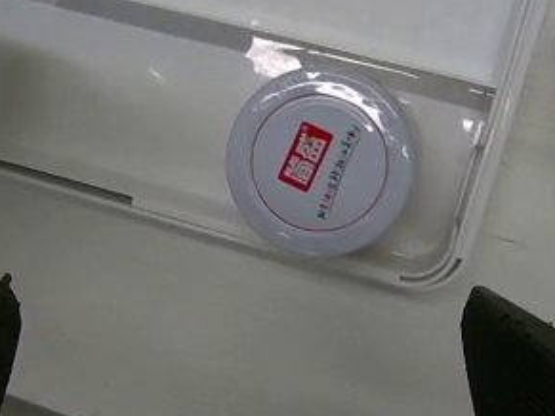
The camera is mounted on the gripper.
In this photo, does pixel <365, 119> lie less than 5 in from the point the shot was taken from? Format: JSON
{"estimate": false}

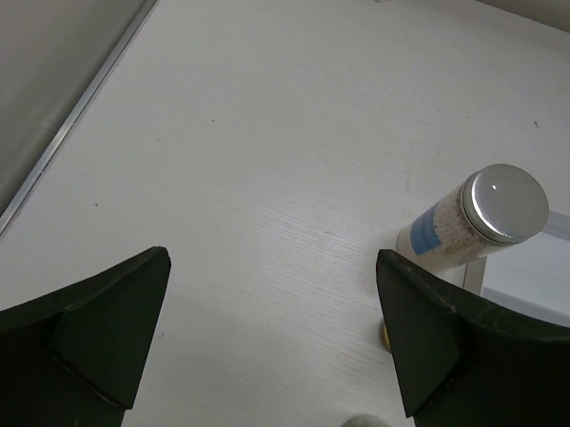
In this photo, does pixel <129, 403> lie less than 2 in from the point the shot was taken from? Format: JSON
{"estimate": false}

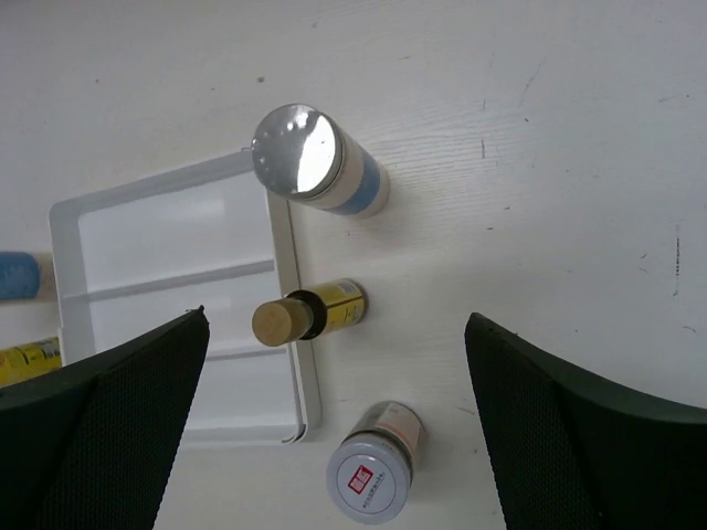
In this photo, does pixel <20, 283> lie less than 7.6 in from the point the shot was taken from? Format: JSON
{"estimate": false}

